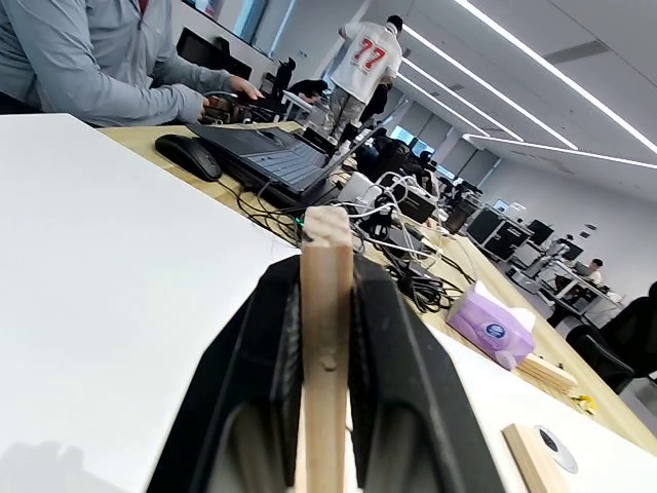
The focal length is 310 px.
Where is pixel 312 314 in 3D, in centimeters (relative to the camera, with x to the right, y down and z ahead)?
(-0.3, 1.5, 7.5)

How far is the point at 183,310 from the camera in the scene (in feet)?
0.843

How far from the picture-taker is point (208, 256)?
336mm

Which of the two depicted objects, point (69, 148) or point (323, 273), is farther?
point (69, 148)

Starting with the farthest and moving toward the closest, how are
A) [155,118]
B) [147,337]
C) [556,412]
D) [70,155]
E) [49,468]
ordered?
[155,118], [556,412], [70,155], [147,337], [49,468]

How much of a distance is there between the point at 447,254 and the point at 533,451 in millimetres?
856

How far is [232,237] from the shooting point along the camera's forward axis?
394mm

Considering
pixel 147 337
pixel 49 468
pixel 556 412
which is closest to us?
pixel 49 468

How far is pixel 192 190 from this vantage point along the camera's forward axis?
1.431ft

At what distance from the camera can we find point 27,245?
0.226 meters

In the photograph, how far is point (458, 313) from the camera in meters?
0.533

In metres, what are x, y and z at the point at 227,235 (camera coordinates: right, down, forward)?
(-0.125, -0.023, 0.392)

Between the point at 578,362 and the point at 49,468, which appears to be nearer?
the point at 49,468

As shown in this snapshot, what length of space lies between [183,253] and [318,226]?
0.276 metres

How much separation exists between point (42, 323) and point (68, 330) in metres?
0.014

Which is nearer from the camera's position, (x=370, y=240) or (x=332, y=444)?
(x=332, y=444)

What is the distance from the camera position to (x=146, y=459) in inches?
6.38

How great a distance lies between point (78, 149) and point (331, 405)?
1.438 ft

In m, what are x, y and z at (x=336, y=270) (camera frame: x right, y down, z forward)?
(0.002, 0.004, 0.073)

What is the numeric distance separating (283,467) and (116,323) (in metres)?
0.206

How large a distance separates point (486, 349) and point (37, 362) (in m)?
0.561

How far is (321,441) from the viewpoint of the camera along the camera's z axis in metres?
0.089

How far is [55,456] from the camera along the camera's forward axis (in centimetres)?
14.3
